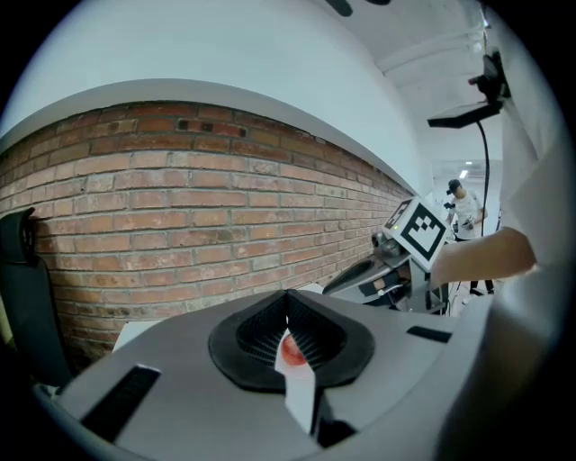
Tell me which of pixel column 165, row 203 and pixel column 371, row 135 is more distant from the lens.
pixel column 371, row 135
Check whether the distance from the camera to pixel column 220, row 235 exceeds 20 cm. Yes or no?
yes
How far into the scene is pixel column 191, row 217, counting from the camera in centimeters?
about 35.8 cm
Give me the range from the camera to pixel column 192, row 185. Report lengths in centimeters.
about 34.8 cm
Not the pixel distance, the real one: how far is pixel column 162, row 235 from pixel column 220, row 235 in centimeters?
about 17.7 cm
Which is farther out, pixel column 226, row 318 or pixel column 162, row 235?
pixel column 162, row 235
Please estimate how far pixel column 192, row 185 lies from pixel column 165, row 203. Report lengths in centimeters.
about 9.6 cm
